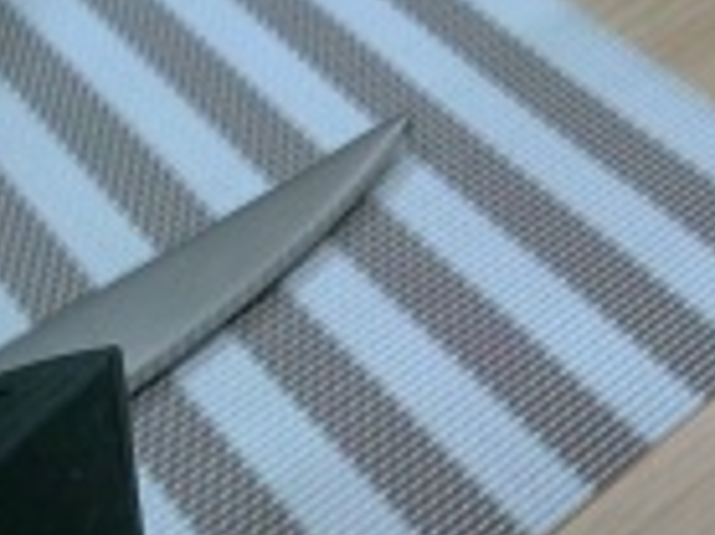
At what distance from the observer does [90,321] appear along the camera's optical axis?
0.182 m

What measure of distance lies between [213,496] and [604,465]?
56 millimetres

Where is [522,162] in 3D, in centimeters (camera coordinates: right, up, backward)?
(2.9, 1.9, -19.8)

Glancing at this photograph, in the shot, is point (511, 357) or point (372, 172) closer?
point (511, 357)

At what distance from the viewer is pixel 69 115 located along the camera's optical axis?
0.722ft

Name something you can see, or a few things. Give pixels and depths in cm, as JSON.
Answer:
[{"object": "knife", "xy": [192, 285], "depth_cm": 18.4}]

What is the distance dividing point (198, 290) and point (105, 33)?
2.94 inches

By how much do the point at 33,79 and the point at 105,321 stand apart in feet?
0.221

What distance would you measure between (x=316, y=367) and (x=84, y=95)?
80 mm

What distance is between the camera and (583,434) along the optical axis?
161mm

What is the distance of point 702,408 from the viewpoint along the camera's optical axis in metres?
0.161

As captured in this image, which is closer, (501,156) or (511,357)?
(511,357)

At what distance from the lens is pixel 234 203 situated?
0.658ft

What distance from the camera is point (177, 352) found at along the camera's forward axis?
0.178 meters

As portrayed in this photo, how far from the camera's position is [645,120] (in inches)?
7.90

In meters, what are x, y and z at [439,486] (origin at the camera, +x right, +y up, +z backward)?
(0.012, -0.031, -0.159)

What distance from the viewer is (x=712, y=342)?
16.7cm
